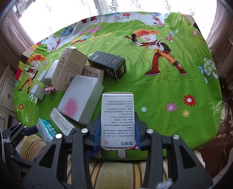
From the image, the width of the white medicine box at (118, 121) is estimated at 39 millimetres.
